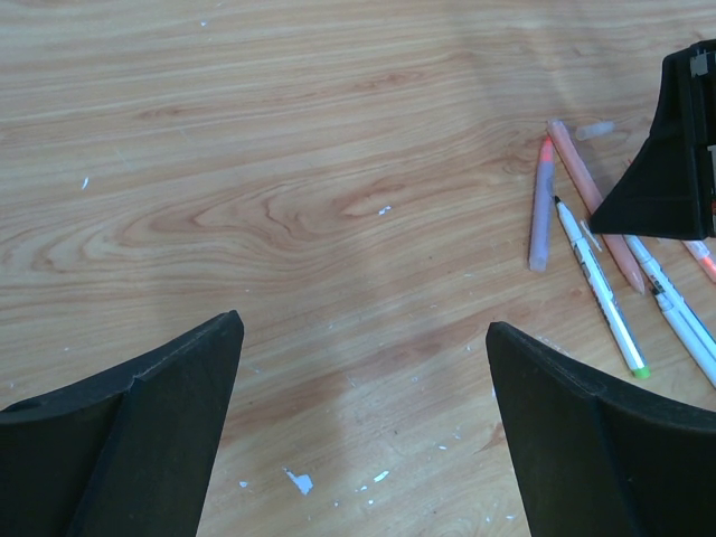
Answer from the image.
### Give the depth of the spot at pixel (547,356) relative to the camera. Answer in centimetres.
Maybe 10.6 cm.

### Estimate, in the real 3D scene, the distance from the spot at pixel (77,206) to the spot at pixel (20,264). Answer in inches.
Around 1.5 in, point to point.

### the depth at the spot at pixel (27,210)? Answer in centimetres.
Somewhere near 21.6 cm.

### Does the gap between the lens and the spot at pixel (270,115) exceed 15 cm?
Yes.

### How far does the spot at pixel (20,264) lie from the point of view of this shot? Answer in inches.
The camera is 8.2 in from the spot at pixel (20,264).

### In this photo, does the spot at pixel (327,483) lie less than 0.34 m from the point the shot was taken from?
Yes.

